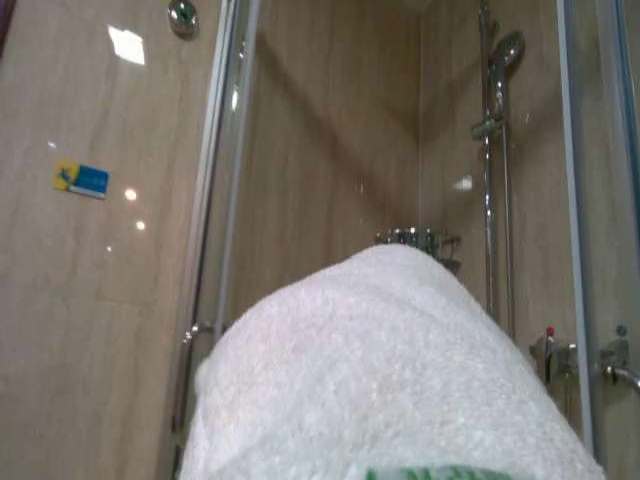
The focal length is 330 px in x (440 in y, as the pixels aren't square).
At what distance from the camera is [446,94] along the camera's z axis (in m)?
1.273

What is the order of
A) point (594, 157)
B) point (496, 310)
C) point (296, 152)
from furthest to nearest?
point (296, 152) > point (496, 310) > point (594, 157)

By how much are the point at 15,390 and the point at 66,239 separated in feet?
0.939

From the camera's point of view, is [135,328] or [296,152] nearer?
[135,328]

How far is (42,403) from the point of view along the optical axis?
2.549 ft

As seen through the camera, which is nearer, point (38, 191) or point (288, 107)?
point (38, 191)

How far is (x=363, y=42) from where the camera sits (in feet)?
4.377

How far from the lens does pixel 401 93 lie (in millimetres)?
1390

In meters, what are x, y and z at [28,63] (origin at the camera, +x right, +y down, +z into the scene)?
(-0.789, -0.361, 0.862)

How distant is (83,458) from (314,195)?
2.793 feet

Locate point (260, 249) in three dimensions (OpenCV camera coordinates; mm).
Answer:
(-205, 12, 1052)

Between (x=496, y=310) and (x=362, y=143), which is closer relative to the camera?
(x=496, y=310)

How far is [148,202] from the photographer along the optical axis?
0.933 m

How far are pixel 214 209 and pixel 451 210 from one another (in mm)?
811

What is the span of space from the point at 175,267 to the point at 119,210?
0.190m

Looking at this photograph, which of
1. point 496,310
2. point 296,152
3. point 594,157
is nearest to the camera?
point 594,157

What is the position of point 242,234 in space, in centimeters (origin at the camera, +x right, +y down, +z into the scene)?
(-25.7, -2.4, 102.3)

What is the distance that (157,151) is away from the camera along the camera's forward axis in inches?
37.87

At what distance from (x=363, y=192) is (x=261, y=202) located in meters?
0.399

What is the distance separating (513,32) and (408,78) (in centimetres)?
46.8

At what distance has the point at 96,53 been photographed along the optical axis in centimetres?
93.0

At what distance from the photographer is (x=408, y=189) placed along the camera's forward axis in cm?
133.4

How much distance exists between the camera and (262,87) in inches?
44.38
